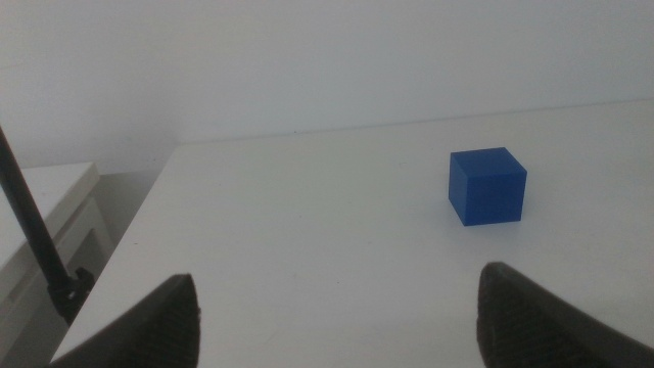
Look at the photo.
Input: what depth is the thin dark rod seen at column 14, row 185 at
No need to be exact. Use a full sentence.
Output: Looking through the camera, the thin dark rod seen at column 14, row 185 is about 40cm away.
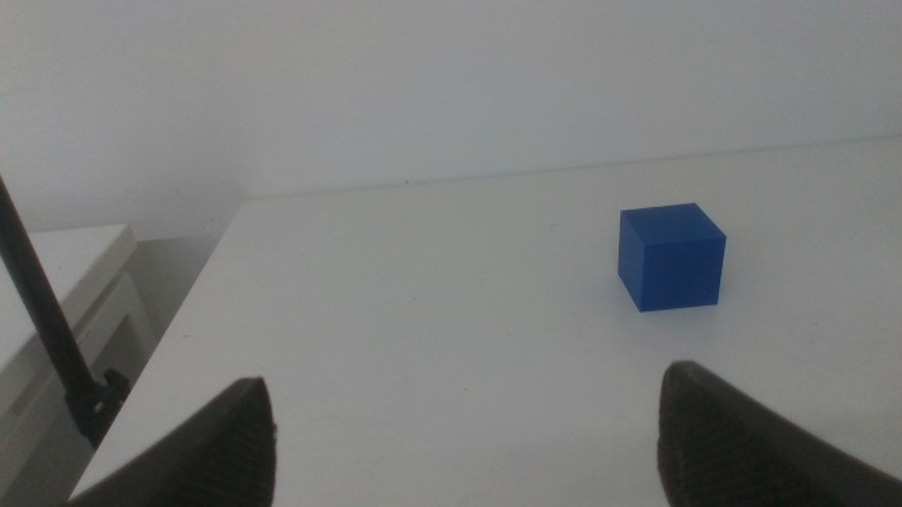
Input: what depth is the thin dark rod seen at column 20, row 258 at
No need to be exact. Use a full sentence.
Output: Looking through the camera, the thin dark rod seen at column 20, row 258 is about 40cm away.
